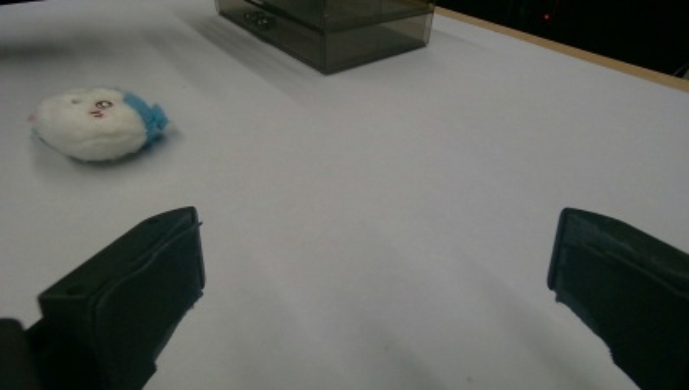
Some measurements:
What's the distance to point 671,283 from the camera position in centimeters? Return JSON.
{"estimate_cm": 6.1}
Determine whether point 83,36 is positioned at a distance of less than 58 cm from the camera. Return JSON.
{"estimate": true}
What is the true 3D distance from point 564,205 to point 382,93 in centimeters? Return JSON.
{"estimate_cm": 15.6}
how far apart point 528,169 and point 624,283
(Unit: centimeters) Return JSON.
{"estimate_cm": 15.8}
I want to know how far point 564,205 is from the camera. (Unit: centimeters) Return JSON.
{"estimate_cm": 18.8}
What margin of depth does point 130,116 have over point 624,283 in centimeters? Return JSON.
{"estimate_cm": 12.8}
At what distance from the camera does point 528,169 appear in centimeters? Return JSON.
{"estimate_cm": 21.2}
